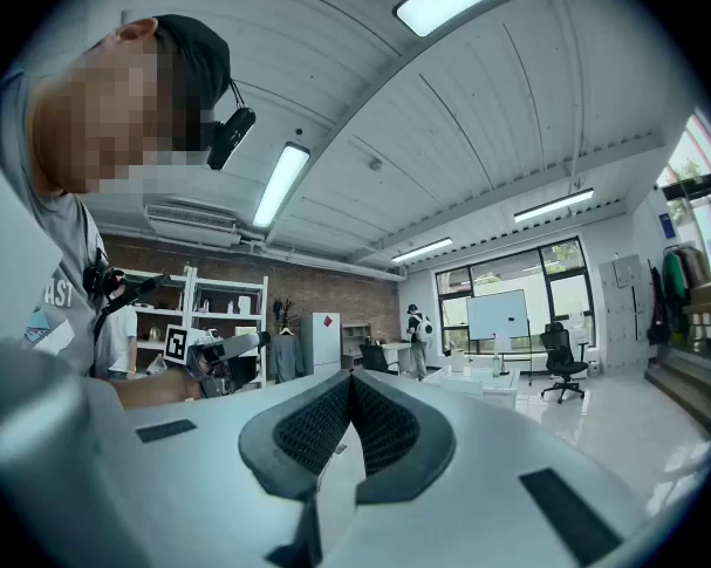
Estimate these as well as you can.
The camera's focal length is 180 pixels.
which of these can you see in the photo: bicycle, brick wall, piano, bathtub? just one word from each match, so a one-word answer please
brick

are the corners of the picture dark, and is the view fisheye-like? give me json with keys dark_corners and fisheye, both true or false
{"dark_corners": true, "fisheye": true}

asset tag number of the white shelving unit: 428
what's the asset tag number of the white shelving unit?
the white shelving unit's asset tag number is 428.

Need the camera-distance difference: the spot at (416,272) minus the spot at (334,292). Report lengths in metres.
~1.12 m

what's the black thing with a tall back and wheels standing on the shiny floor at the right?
it's an office chair.

